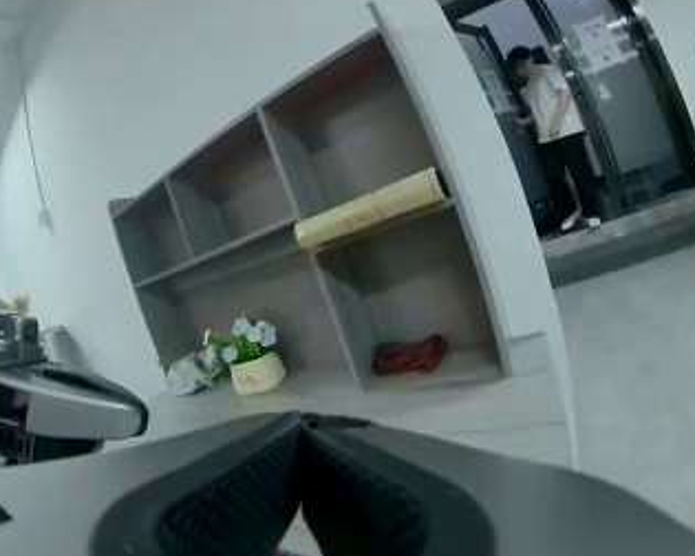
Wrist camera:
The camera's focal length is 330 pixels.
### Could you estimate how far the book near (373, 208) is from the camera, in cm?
approximately 45.3 centimeters

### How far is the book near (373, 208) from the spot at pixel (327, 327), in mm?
approximately 385 millimeters

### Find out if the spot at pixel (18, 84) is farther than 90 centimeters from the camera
yes

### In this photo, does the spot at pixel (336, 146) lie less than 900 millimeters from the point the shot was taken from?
yes

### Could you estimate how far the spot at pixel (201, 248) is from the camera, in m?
approximately 0.722 meters

